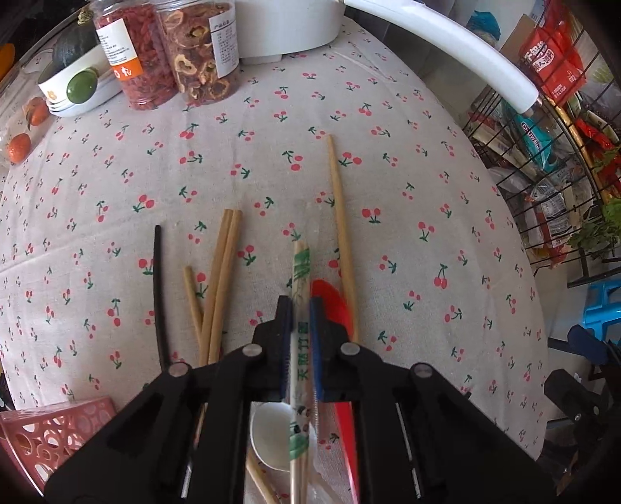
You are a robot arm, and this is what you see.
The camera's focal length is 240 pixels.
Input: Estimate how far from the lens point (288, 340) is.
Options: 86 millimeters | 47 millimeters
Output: 86 millimeters
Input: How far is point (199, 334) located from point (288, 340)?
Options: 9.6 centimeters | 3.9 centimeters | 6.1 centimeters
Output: 6.1 centimeters
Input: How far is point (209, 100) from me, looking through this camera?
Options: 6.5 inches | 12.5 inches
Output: 6.5 inches
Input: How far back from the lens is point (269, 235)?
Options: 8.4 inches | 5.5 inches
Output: 5.5 inches
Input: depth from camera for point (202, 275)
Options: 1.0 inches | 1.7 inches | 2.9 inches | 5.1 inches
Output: 5.1 inches
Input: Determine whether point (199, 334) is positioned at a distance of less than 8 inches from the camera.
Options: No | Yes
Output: Yes
